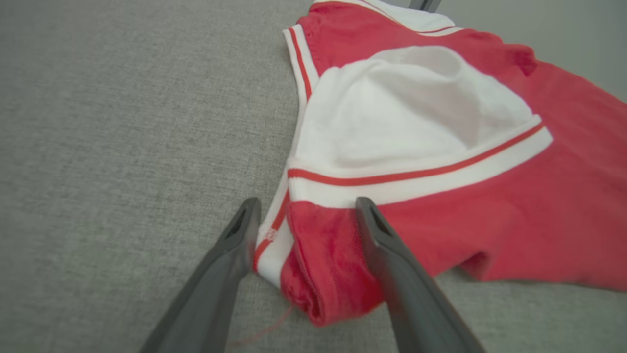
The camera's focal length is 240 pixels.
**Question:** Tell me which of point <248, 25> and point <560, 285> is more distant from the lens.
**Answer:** point <248, 25>

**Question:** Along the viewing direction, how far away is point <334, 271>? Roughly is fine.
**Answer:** approx. 9 cm

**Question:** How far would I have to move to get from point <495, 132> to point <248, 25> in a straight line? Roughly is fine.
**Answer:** approx. 18 cm

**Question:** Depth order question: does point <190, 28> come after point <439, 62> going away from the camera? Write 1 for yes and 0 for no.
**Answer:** 1

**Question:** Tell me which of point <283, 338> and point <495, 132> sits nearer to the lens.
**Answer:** point <283, 338>

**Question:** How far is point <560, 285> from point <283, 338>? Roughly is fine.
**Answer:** approx. 14 cm

